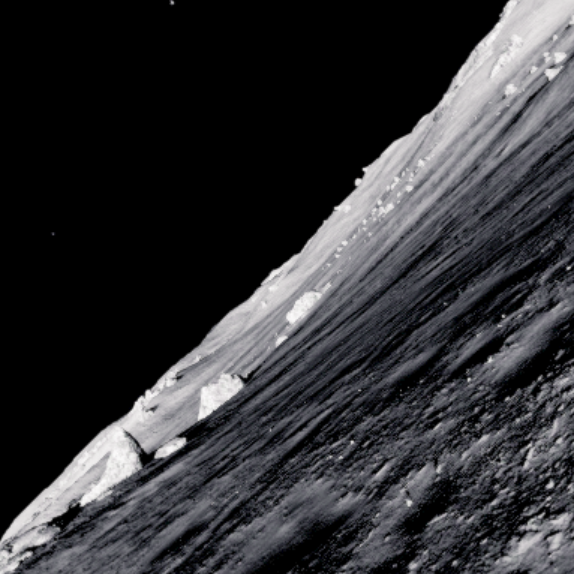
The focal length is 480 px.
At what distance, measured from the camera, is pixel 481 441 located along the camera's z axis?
2.92 m

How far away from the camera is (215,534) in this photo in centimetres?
582

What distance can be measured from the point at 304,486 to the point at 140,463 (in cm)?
1907

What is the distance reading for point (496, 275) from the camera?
6.79 metres

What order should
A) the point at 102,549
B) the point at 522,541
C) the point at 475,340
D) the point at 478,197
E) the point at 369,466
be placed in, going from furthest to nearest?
the point at 478,197 → the point at 102,549 → the point at 475,340 → the point at 369,466 → the point at 522,541

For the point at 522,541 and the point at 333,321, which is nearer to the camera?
the point at 522,541

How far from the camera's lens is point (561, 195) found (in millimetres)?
9009

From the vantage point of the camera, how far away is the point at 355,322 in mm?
17480

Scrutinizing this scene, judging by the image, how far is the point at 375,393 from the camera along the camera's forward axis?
6.02 metres

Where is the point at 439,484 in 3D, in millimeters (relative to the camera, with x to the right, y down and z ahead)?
(972, 1259, 2836)

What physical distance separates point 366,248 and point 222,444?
68.5 m

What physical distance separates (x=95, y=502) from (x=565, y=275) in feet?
68.5

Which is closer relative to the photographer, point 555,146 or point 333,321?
point 555,146

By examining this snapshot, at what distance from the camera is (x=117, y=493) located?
19.0m

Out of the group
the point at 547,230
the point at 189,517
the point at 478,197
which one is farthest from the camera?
the point at 478,197

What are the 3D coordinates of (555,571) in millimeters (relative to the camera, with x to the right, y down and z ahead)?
(1034, 1098, 1643)

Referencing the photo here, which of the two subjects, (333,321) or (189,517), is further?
(333,321)

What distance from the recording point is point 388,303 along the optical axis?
1498 centimetres

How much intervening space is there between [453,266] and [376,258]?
144ft

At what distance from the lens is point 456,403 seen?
376 centimetres

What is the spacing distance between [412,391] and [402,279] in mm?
14444

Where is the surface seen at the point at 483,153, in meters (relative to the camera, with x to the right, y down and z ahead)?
(21.24, -14.03, 51.70)

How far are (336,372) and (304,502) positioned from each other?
5.72 metres
